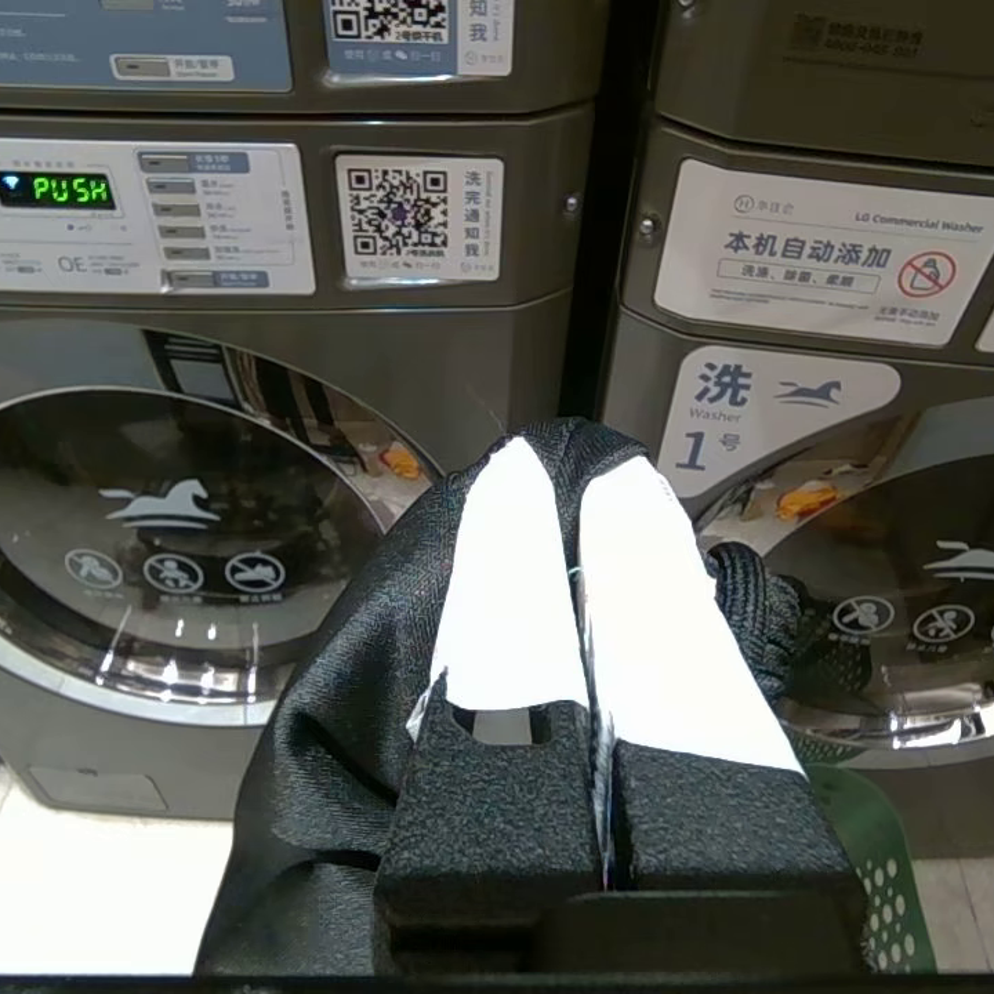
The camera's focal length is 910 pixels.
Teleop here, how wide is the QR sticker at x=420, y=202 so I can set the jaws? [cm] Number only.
9.7

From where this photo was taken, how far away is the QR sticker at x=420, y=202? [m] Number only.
0.554

